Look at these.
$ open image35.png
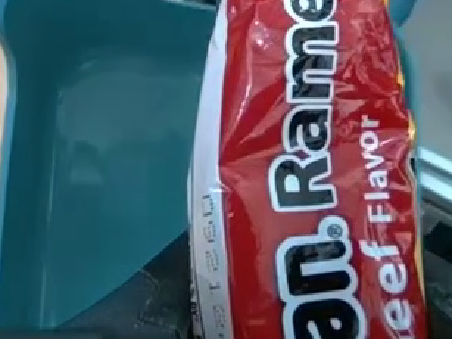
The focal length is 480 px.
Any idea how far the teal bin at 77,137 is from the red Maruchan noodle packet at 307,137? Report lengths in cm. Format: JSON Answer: {"result_cm": 16.9}
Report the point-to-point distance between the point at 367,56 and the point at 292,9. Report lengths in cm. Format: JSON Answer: {"result_cm": 1.2}
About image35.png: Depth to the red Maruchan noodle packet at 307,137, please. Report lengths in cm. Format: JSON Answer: {"result_cm": 5.8}
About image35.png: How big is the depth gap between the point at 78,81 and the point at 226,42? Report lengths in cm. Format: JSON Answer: {"result_cm": 14.8}
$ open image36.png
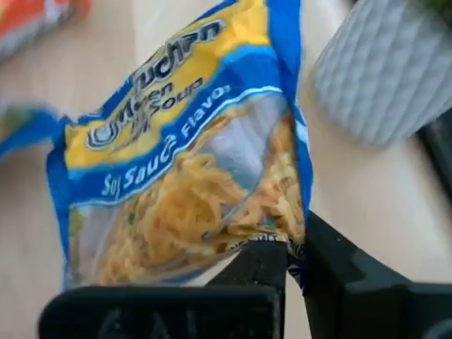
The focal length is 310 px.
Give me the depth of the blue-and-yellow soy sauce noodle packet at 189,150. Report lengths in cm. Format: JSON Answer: {"result_cm": 10.3}
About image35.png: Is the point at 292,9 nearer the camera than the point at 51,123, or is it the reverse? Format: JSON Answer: {"result": "point at 292,9"}
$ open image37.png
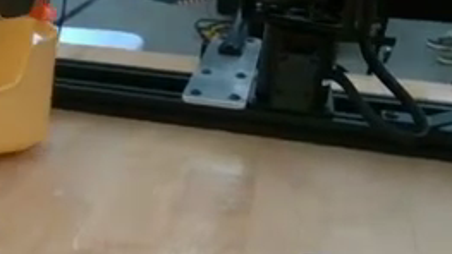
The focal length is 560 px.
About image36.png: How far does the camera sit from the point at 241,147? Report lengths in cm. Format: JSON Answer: {"result_cm": 9.5}
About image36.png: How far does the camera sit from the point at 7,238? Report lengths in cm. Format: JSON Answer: {"result_cm": 18.0}
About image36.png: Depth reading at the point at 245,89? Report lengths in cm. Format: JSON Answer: {"result_cm": 10.0}
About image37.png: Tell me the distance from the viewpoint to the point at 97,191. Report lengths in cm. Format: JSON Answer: {"result_cm": 34.9}
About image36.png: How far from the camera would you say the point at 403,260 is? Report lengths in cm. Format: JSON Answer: {"result_cm": 25.4}
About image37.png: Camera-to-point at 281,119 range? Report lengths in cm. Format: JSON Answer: {"result_cm": 44.5}
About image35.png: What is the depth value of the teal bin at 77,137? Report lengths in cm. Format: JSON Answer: {"result_cm": 21.0}
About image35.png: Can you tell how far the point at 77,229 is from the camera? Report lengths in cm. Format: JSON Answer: {"result_cm": 20.7}
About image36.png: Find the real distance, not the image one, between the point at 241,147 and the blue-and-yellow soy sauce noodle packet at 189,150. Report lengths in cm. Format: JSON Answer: {"result_cm": 1.8}
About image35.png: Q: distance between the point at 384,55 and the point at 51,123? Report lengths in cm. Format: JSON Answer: {"result_cm": 16.9}
